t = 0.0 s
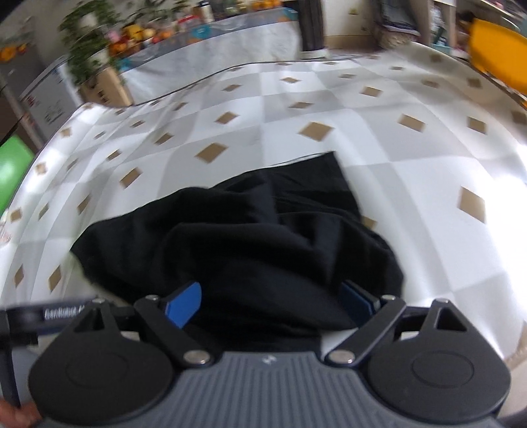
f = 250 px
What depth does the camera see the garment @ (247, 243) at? Somewhere near 19.4 centimeters.
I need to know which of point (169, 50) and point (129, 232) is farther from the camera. Point (169, 50), it's more distant.
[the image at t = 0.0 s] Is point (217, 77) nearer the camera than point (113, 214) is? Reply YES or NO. NO
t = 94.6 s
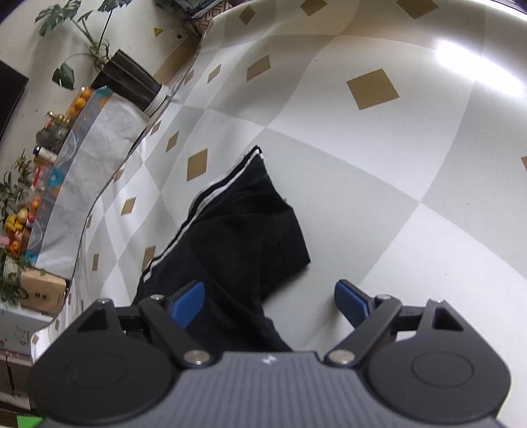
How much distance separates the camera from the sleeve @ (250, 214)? It's roughly 21.1 centimeters from the lens.
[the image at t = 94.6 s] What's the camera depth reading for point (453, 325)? That's 6.7 centimeters.
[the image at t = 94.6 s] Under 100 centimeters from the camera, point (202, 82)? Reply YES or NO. YES
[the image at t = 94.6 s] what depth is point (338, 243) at Estimated at 17.0 centimeters.
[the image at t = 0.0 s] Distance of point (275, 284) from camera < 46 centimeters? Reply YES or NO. YES
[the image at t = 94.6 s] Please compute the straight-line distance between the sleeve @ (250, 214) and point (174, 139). I'd say 35.5 centimeters.
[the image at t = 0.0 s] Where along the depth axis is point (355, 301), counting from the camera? 11.8 centimeters.
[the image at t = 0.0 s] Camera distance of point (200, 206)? It's about 22.9 centimeters away.
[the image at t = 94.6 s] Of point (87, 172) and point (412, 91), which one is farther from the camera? Point (87, 172).
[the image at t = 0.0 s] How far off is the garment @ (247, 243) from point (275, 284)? 3.9 centimeters or so.
